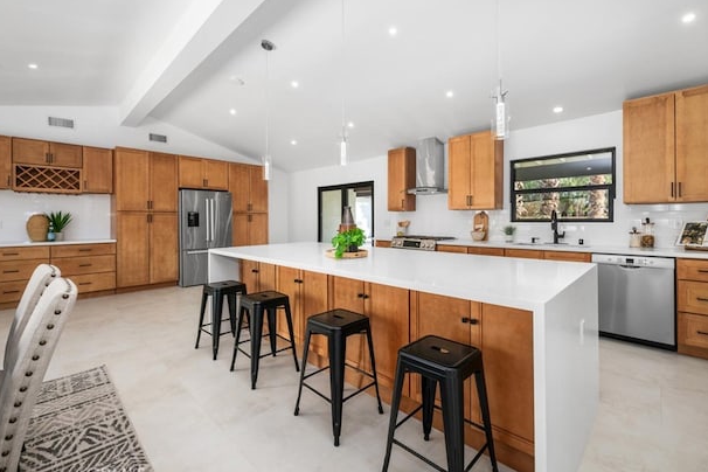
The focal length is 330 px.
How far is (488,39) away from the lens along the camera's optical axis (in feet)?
9.82

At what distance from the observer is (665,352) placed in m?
2.96

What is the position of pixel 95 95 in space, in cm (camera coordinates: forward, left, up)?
(501, 386, 210)

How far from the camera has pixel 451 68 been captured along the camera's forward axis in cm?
350

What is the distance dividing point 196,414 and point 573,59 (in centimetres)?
422

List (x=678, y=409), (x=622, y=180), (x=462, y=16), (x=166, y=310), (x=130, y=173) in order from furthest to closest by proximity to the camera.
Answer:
(x=130, y=173)
(x=166, y=310)
(x=622, y=180)
(x=462, y=16)
(x=678, y=409)

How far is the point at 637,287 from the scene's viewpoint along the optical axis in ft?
10.1

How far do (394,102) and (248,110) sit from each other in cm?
246

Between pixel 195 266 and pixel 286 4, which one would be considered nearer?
pixel 286 4

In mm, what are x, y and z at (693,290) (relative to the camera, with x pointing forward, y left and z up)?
(2806, -2934, -469)

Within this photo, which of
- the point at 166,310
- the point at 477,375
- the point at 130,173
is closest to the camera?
the point at 477,375

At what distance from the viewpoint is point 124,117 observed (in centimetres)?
546

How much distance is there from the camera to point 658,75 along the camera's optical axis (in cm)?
304

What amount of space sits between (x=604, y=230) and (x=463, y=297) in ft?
11.2

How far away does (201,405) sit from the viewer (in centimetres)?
222

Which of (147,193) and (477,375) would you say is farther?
(147,193)

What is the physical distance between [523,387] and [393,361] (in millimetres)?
798

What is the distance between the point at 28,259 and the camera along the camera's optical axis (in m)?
4.67

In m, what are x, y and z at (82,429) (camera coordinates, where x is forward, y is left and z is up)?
(1.98, 1.60, -1.14)

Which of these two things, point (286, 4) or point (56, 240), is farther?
point (56, 240)

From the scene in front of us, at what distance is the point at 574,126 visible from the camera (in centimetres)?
401

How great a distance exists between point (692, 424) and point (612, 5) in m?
2.89

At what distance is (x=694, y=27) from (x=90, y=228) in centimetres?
787
